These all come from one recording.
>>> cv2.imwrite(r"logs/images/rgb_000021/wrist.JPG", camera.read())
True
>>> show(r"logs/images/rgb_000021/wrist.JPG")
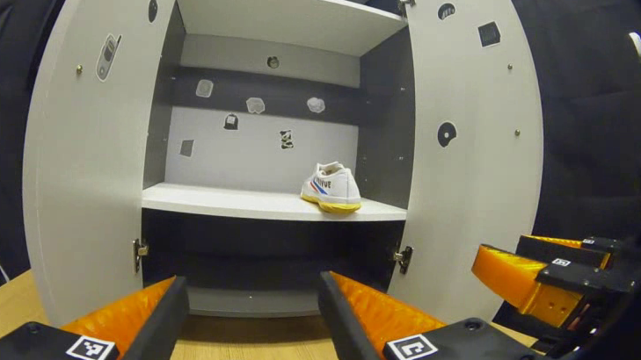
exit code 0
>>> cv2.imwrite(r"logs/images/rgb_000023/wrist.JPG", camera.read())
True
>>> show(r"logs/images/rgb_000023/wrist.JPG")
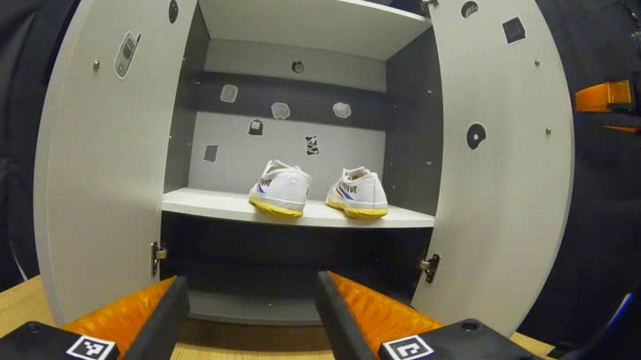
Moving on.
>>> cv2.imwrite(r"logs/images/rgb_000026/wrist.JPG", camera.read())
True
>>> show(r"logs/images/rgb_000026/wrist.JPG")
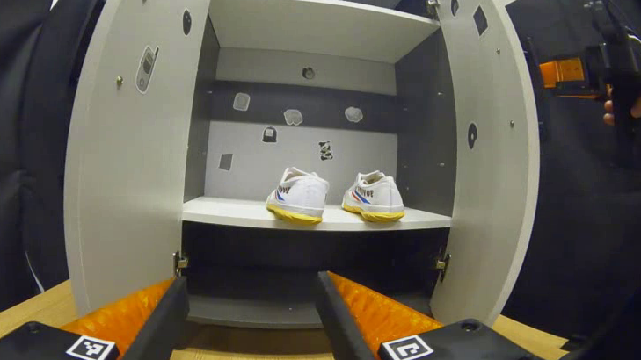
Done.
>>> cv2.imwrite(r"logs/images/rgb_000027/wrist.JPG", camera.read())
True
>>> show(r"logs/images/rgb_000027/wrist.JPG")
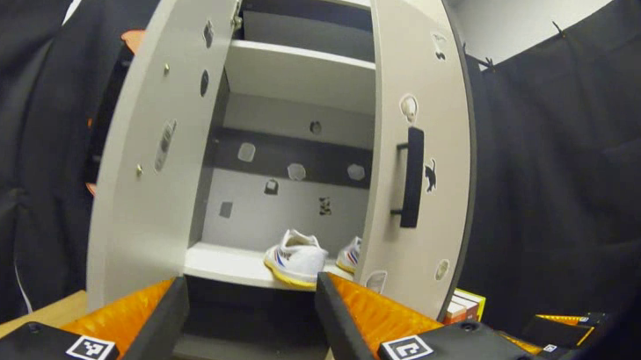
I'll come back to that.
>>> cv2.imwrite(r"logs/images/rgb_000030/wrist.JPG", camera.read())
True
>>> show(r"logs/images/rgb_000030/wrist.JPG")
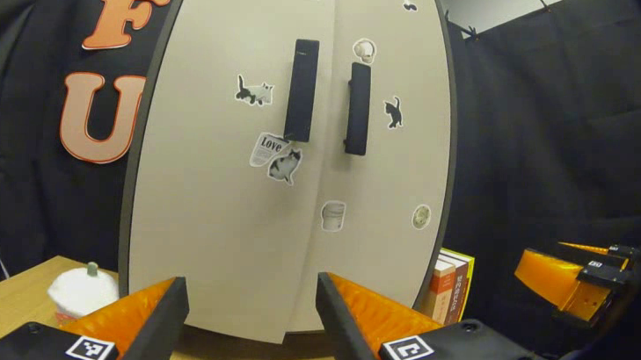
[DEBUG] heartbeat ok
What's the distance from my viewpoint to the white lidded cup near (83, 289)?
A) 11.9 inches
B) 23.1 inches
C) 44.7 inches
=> A)
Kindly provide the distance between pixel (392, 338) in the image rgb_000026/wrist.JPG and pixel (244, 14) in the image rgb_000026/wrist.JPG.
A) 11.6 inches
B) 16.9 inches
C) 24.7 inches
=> C)
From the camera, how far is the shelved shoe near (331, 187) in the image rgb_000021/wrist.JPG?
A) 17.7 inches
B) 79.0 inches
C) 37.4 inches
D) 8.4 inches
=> A)
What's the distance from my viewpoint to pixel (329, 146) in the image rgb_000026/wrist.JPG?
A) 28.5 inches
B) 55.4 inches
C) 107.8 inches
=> A)
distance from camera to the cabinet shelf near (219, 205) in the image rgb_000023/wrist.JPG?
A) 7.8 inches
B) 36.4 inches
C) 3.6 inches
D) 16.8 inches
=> D)
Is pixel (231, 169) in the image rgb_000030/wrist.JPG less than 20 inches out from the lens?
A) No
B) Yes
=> B)
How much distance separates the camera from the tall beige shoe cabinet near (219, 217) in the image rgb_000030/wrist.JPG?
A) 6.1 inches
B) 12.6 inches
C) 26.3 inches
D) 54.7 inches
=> B)
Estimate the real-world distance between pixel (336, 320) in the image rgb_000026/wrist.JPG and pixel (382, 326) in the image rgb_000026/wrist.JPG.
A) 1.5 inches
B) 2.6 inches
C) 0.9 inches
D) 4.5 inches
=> C)
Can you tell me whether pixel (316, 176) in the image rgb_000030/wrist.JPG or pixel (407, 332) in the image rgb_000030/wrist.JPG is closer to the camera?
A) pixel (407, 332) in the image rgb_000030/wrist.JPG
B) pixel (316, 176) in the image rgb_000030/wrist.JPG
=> A)
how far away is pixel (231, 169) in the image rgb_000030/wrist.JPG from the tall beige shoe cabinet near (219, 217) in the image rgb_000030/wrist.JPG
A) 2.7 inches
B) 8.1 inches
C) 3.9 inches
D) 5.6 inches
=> A)
